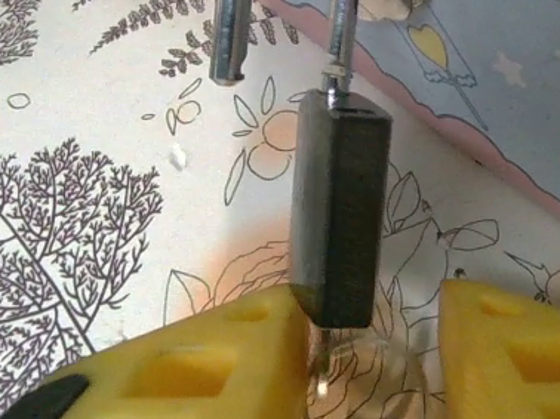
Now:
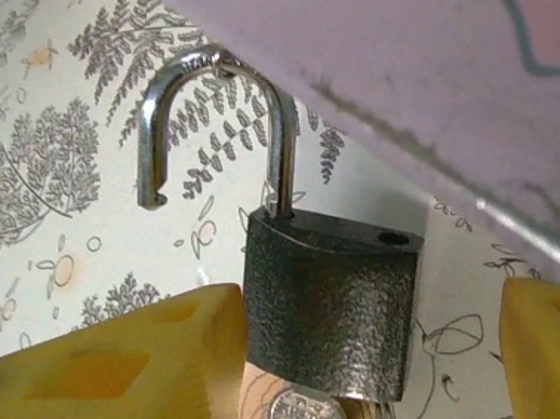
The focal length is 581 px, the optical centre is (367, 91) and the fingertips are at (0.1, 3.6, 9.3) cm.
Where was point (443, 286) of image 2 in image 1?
[461, 193]
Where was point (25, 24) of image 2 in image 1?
out of view
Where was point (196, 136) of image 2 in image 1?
[184, 20]
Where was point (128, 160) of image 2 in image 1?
[83, 25]
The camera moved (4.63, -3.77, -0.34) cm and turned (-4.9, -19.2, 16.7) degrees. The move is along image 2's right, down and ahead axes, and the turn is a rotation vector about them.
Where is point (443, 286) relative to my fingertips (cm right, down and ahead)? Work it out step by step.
Match in image 1: (461, 193)
Lens distortion: small
Corrected for the turn = (461, 193) rotated by (4.9, 19.2, -16.7) degrees = (699, 87)
Parallax in x = 699 − 443 = 256 px
Pixels from centre = 699 − 367 = 332 px
Depth = (focal length × move right − pixels from centre × move ahead) ÷ parallax = (581 × 4.63 − 332 × (-0.34)) ÷ 256 = (2690.03 − (-112.88)) ÷ 256 = 2802.91 ÷ 256 = 10.9 cm
Right of the camera = (x − centre x) × depth ÷ focal length = (443 − 367) × 10.9 ÷ 581 = 1.4 cm
Down from the camera = (y − centre y) × depth ÷ focal length = (286 − 91) × 10.9 ÷ 581 = 3.7 cm
From the fingertips = (right, down, depth) − fingertips = (1.4, 3.7, 10.9) − (0.1, 3.6, 9.3) = (1.3, 0.1, 1.6) cm
Between the fingers? maybe
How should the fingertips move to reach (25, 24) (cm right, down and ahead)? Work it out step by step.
Match in image 1: out of view, so can't triangulate
Estimated depth ≈ 24.8 cm
Right of the camera ≈ -14.8 cm
Down from the camera ≈ -2.9 cm
From the fingertips = (right, down, depth) − fingertips = (-14.8, -2.9, 24.8) − (0.1, 3.6, 9.3) = (-14.9, -6.5, 15.5) cm
Between the fingers? no
